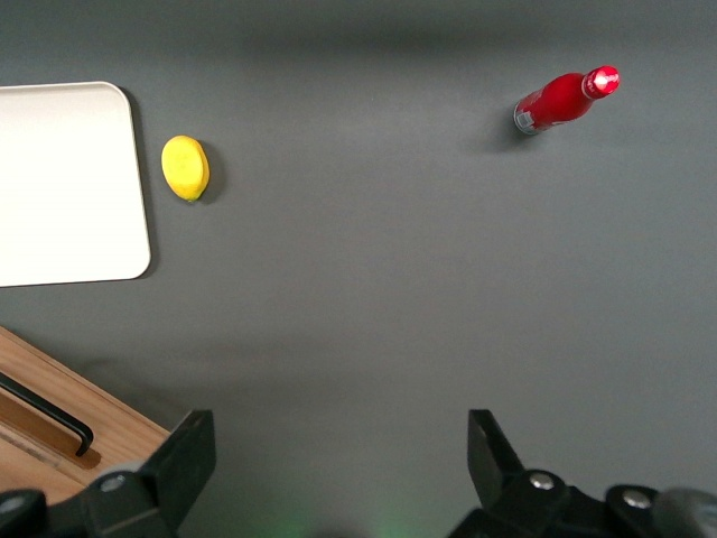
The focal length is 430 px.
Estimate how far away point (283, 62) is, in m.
0.584
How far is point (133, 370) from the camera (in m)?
0.648
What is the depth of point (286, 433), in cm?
67.0
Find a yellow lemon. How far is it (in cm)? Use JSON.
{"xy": [185, 167], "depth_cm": 56.5}
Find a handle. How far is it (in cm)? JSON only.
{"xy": [11, 386], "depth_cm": 51.3}
